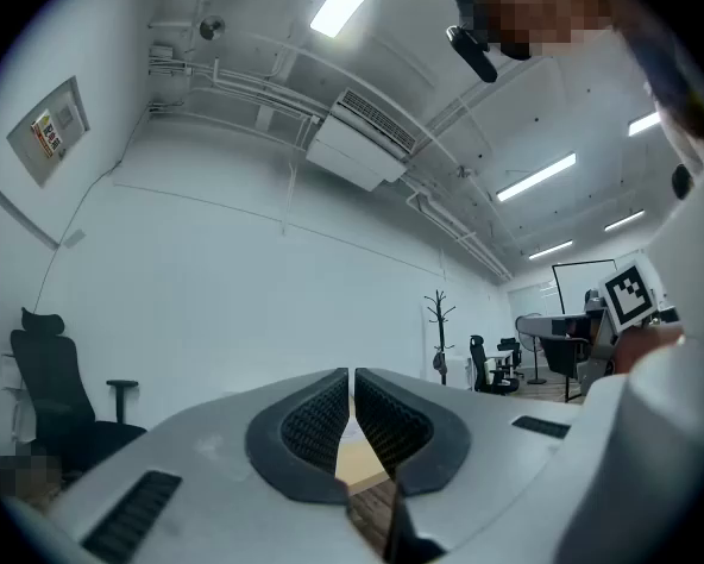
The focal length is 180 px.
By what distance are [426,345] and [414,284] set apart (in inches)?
30.77

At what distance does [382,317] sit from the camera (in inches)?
70.87

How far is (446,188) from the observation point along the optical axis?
9.158ft

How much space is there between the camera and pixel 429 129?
1.546 metres

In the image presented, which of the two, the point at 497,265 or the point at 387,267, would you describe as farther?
the point at 497,265

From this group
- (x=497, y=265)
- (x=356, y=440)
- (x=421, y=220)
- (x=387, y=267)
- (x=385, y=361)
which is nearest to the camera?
(x=356, y=440)

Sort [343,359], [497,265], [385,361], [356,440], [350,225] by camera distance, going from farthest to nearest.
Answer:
[497,265] > [350,225] > [385,361] > [343,359] > [356,440]

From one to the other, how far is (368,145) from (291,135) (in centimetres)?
91.8

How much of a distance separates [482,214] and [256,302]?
461.5 centimetres

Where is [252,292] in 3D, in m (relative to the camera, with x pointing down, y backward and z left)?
(0.073, -1.186, 0.711)

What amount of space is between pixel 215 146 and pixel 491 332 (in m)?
5.877

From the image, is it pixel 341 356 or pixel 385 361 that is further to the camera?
pixel 385 361

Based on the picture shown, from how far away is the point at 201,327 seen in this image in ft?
3.055

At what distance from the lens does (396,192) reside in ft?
8.496

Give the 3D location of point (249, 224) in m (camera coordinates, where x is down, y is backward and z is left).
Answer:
(-0.466, -1.286, 0.824)

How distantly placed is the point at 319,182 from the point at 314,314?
56.49 inches

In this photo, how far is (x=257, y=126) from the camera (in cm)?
137.0

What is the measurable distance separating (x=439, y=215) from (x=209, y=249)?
264.1cm

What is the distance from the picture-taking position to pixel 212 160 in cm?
118.5

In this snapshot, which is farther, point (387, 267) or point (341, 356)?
point (387, 267)

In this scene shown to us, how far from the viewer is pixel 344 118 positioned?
4.081 ft

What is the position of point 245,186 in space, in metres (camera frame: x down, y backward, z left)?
(-0.848, -1.331, 0.934)

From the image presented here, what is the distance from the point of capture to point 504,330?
4276 millimetres
